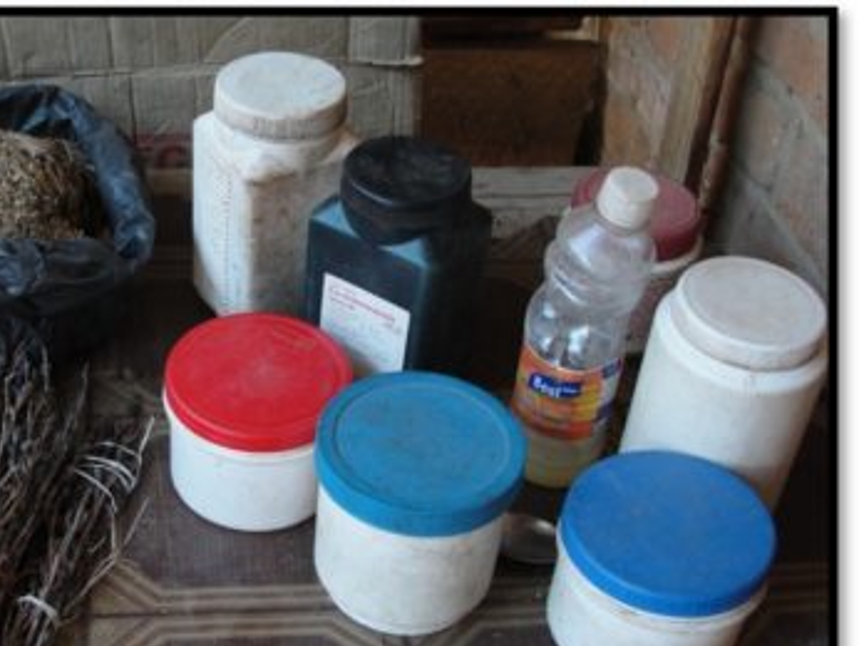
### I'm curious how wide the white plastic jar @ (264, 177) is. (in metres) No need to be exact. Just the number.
0.1

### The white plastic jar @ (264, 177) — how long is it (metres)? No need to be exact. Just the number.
0.2

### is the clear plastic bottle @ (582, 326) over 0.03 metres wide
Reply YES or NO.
YES.

